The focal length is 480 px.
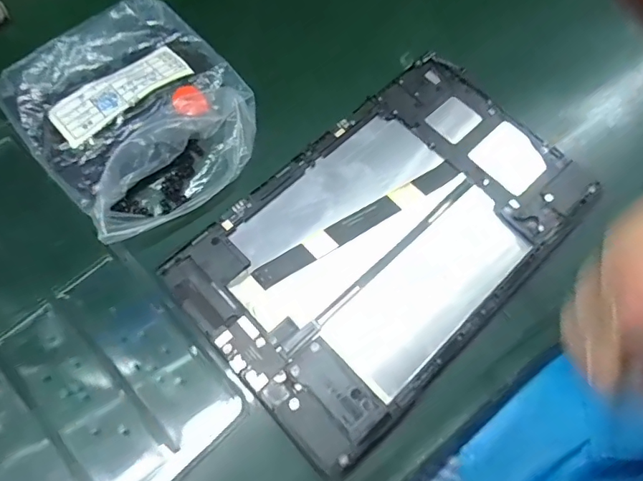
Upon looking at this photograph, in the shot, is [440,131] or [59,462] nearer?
[59,462]

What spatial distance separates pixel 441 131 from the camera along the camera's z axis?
12.31 inches

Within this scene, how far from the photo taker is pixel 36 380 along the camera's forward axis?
0.917 ft

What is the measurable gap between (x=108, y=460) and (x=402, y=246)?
0.20 m

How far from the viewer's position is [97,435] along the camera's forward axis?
0.27 meters

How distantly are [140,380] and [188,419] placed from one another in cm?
3.6

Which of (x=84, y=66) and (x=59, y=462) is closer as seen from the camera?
(x=59, y=462)

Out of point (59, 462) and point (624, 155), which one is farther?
point (624, 155)

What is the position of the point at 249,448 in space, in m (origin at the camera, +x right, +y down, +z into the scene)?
(-0.040, 0.116, 0.271)

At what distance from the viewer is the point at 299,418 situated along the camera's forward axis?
9.67 inches

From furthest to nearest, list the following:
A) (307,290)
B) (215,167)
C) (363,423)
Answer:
(215,167), (307,290), (363,423)

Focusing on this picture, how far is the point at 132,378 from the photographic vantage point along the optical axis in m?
0.28

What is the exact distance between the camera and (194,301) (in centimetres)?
27.1

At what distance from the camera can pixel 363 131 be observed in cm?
31.4

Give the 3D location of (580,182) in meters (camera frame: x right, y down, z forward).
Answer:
(0.165, -0.037, 0.297)

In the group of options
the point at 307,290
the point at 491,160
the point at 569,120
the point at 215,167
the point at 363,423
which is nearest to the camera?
the point at 363,423

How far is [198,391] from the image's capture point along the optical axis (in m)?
0.28

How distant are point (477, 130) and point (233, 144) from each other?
0.17 m

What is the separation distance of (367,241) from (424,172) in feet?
0.20

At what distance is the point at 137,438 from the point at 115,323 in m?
0.07

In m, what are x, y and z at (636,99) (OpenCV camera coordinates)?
(0.241, -0.108, 0.354)

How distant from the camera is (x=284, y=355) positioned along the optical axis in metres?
0.26

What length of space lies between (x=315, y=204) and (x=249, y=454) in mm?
147
